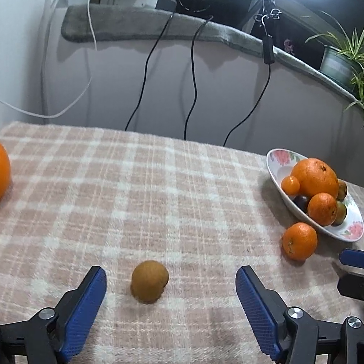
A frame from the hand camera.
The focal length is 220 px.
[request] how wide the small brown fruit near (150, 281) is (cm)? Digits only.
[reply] 2.3
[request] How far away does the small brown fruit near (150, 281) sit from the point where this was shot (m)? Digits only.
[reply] 0.135
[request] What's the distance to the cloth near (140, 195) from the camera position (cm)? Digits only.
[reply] 21.1
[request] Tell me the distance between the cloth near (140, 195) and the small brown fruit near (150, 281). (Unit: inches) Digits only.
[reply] 3.9
